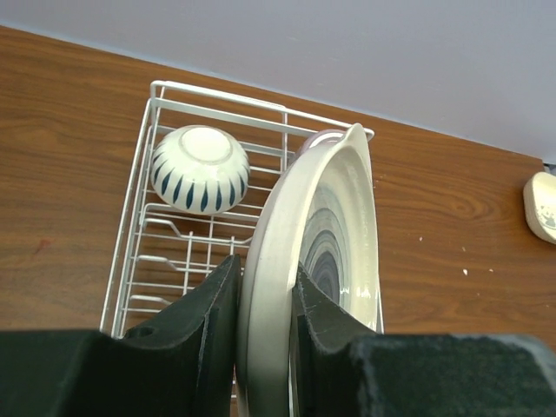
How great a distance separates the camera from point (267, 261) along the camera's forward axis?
0.115 metres

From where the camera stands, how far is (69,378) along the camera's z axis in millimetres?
32

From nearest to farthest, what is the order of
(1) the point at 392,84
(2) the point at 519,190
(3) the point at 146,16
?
1. (3) the point at 146,16
2. (1) the point at 392,84
3. (2) the point at 519,190

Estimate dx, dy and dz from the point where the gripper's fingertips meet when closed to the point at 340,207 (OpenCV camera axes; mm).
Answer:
(46, -27, 76)

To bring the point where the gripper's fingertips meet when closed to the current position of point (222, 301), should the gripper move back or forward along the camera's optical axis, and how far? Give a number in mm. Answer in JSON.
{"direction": "back", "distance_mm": 51}

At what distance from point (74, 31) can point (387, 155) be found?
1.669 feet

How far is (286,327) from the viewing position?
4.26 inches

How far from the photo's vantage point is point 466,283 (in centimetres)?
53.8

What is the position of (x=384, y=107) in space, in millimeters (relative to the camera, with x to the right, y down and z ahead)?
(178, -183, 595)

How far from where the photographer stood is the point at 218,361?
0.288 ft

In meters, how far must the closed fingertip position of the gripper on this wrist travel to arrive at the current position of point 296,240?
0.035

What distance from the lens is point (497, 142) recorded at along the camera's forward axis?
2.219ft

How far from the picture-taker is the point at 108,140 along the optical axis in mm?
440

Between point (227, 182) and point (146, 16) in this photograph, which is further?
point (146, 16)

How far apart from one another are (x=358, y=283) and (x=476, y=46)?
42.5cm

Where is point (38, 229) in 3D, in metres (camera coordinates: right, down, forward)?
(-0.277, 0.021, 0.378)

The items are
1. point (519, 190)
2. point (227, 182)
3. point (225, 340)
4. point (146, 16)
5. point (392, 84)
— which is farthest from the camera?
point (519, 190)

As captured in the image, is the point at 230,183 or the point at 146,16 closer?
the point at 230,183

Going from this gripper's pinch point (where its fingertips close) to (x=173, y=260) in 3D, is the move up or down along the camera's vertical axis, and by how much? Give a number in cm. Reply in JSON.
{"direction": "down", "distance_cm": 3.5}

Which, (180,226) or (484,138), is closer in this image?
(180,226)

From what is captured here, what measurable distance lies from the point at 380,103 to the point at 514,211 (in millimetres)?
333

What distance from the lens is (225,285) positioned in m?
0.109

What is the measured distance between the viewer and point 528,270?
1.944ft

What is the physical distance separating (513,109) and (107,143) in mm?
659

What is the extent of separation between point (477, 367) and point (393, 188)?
55.8 centimetres

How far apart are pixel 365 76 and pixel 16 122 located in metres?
0.484

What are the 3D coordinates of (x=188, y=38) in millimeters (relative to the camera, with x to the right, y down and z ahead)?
(-135, -243, 473)
